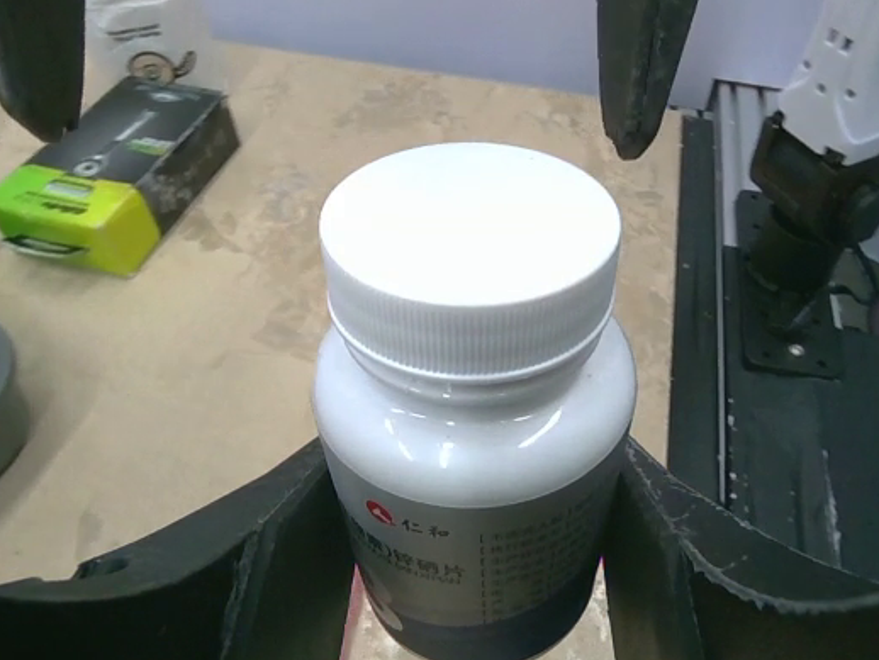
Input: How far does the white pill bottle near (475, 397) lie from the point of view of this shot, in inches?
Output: approximately 3.2 in
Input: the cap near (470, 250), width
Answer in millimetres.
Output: approximately 35 mm
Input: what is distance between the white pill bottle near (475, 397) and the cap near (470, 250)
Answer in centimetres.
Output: approximately 1.8 cm
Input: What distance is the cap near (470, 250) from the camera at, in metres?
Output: approximately 0.079 m
